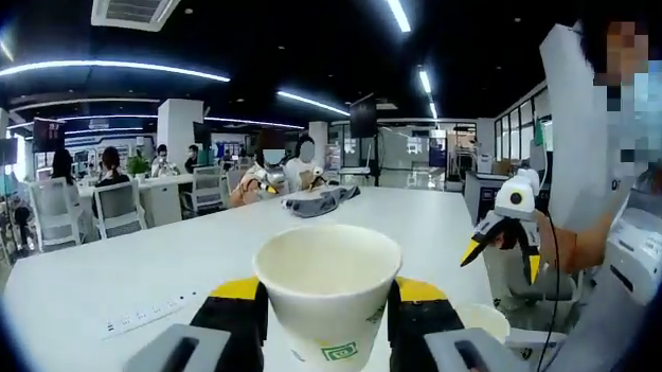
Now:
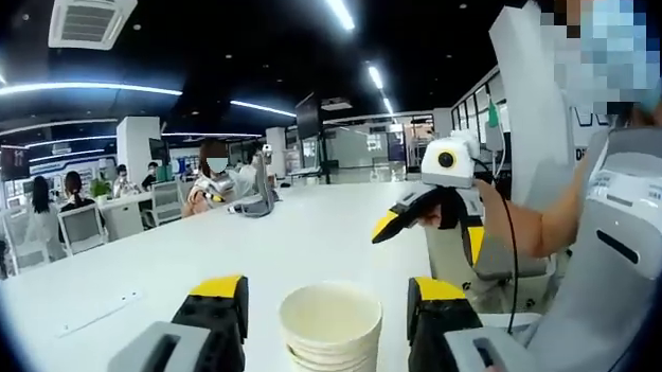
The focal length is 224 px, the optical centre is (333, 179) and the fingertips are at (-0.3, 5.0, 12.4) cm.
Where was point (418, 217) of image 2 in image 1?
[489, 242]
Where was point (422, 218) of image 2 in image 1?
[490, 243]
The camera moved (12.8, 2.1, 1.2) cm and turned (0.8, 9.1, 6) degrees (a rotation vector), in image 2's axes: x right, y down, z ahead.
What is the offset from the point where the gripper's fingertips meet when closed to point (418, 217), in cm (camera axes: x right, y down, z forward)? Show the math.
Match in image 1: (489, 242)
Lens distortion: too large to triangulate
Depth ≈ 31.4 cm
Right of the camera ≈ 12.8 cm
Down from the camera ≈ 5.8 cm
Offset = (right, down, depth) − fingertips = (12.8, 5.8, 31.4) − (-0.3, 5.0, 12.4) = (13.1, 0.8, 19.0) cm
Between the fingers? no
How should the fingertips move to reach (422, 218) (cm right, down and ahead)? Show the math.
Match in image 1: (490, 243)
Lens distortion: too large to triangulate
Depth ≈ 32.6 cm
Right of the camera ≈ 13.9 cm
Down from the camera ≈ 6.2 cm
Offset = (right, down, depth) − fingertips = (13.9, 6.2, 32.6) − (-0.3, 5.0, 12.4) = (14.2, 1.2, 20.2) cm
Between the fingers? no
